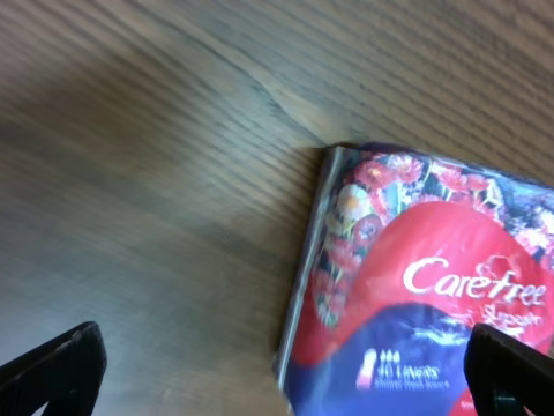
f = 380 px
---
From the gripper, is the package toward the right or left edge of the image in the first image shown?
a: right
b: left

a

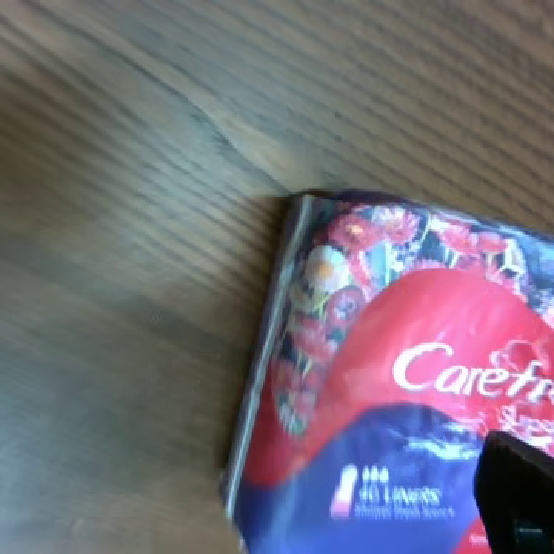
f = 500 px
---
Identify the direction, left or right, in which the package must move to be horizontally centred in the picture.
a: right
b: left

b

